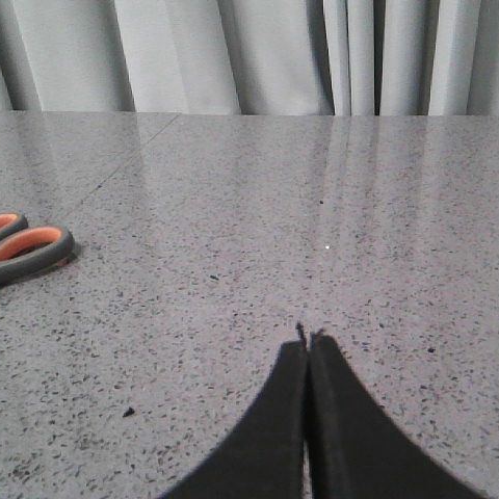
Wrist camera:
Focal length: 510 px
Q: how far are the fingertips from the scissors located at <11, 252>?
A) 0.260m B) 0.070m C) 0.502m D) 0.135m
A

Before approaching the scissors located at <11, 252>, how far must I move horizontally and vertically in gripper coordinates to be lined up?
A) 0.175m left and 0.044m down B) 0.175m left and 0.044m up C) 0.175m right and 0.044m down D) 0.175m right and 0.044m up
A

